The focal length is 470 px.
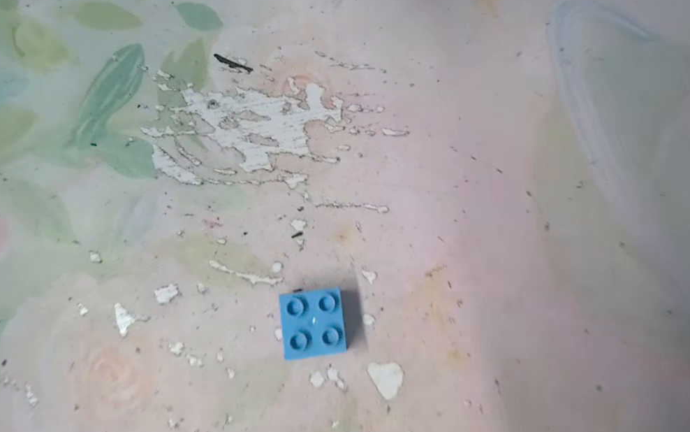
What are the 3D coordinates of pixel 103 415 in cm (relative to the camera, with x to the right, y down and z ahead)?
(-12.5, 9.8, 25.6)

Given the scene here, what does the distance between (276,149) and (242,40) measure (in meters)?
0.069

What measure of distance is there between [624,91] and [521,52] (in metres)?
0.076

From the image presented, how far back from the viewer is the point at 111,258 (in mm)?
275

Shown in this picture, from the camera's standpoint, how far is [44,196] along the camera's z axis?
28.3cm

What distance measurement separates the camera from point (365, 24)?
0.315m

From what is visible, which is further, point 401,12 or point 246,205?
point 401,12

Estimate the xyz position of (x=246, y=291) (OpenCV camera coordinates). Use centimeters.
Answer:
(-5.3, 4.1, 27.2)

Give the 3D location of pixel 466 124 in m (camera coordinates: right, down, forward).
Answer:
(0.080, -0.054, 0.301)

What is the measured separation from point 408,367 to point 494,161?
0.132m

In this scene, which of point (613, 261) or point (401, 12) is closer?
point (613, 261)

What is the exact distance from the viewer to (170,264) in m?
0.275

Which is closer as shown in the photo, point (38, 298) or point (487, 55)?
point (38, 298)

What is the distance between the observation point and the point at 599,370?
0.871 feet

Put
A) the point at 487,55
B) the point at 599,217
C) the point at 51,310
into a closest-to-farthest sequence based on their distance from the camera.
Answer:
the point at 51,310 → the point at 599,217 → the point at 487,55

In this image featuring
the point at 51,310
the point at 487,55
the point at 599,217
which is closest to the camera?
the point at 51,310

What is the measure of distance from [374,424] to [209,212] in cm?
14.7

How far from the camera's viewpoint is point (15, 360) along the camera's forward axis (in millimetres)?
262

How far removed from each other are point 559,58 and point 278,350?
25.6cm

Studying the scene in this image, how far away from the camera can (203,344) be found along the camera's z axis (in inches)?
10.44

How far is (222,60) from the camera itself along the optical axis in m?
0.305

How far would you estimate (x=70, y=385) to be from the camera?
0.259 meters

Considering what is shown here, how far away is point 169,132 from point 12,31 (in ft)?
0.345
